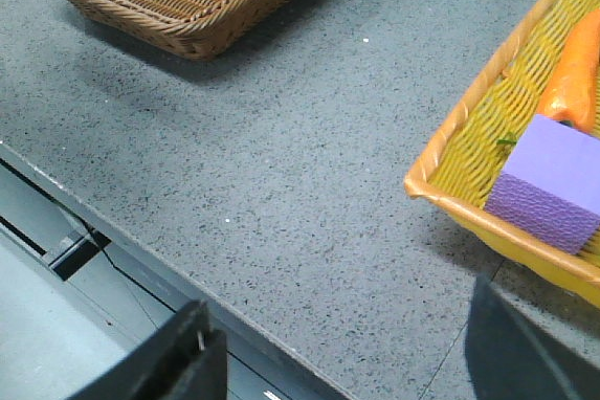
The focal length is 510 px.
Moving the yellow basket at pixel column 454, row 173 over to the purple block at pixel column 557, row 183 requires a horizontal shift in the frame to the right.
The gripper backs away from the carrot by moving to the left.
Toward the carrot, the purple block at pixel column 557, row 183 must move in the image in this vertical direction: up.
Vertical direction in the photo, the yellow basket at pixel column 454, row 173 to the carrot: up.
